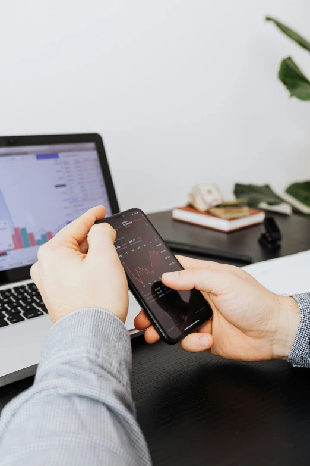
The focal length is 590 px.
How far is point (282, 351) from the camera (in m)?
0.63
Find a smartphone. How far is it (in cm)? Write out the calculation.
Pixel: (149, 273)
Endpoints: (120, 212), (187, 332)
Span in pixels = √((187 - 120)² + (332 - 212)²) = 137 px
True span ≈ 15.0 cm
Distance = focal length × true span / span in pixels = 590 × 15.0 / 137 = 64.6 cm
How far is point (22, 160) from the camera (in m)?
0.83
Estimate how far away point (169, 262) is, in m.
0.66
